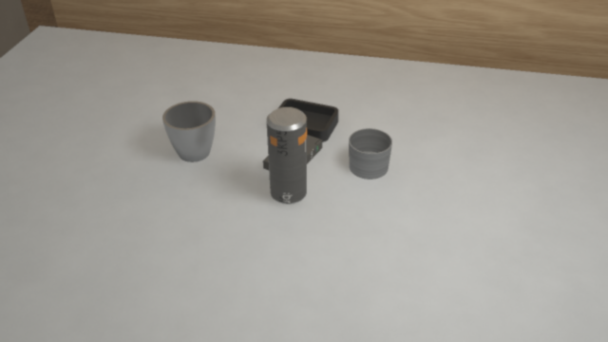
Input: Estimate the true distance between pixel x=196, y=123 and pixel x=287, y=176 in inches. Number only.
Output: 8.5
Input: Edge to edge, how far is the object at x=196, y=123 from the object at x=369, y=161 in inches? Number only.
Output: 8.0
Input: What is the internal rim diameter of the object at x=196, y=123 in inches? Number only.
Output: 2.8
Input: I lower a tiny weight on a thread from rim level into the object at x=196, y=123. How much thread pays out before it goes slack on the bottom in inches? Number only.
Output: 2.7
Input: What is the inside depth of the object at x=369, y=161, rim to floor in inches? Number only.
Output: 1.6
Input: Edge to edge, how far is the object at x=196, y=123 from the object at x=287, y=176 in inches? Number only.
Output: 4.5
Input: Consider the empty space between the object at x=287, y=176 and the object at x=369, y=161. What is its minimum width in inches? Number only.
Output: 3.0
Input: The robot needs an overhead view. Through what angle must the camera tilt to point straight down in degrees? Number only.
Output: 52
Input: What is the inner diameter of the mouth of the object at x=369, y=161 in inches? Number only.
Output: 2.4
